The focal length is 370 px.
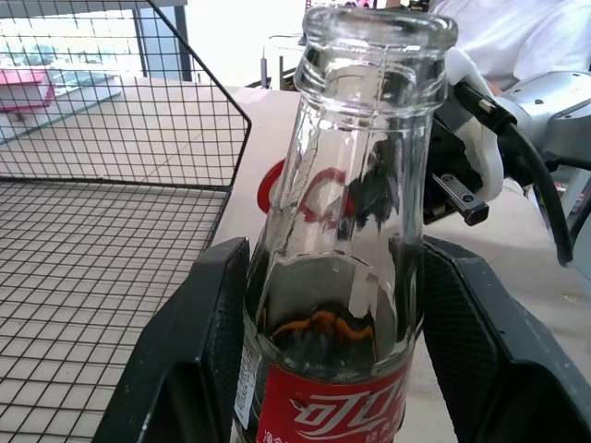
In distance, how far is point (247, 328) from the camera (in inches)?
3.48

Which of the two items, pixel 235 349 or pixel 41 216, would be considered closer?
pixel 235 349

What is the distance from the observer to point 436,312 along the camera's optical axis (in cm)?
8.2

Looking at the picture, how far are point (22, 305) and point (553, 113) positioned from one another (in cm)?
35.5

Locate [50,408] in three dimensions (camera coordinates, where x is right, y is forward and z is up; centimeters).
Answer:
(-12.0, 17.7, -9.1)

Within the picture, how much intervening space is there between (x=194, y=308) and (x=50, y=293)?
22.7cm

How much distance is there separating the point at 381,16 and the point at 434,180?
0.479 feet

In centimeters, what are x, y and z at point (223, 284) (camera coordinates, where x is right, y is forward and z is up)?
(-1.5, 7.7, -1.3)

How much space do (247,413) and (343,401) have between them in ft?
0.092

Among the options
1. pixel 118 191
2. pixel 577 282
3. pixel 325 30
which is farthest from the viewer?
pixel 118 191

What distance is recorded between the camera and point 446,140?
0.193 m

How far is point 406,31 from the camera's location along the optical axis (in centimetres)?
6.6

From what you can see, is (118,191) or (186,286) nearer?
(186,286)

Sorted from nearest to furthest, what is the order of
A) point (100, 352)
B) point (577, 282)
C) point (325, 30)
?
point (325, 30) → point (100, 352) → point (577, 282)

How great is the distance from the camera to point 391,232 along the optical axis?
7.7cm

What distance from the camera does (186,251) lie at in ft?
0.928

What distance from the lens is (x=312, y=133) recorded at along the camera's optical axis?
0.079m

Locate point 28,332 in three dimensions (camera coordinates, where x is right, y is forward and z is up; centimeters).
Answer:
(-15.8, 21.4, -6.6)

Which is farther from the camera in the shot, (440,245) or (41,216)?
(41,216)

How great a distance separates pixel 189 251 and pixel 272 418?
21.2cm

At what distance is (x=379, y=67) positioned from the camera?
0.227 feet

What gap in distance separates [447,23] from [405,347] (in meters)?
0.067

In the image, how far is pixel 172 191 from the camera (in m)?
0.364
